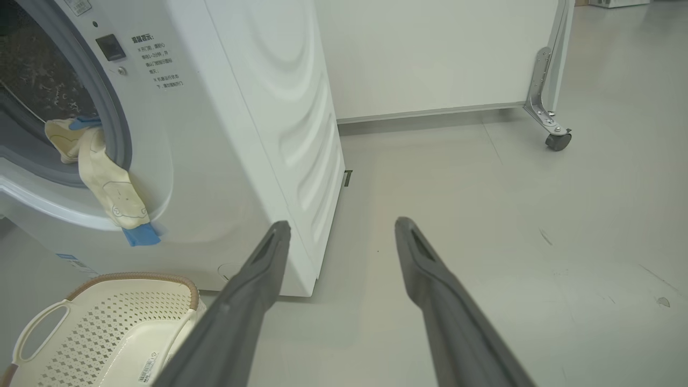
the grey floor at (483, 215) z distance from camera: 60.0 centimeters
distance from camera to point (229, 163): 29.7 centimeters
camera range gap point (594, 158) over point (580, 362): 29.6 centimeters
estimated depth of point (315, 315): 49.7 centimeters
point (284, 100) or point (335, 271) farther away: point (335, 271)
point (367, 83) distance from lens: 80.3 centimeters
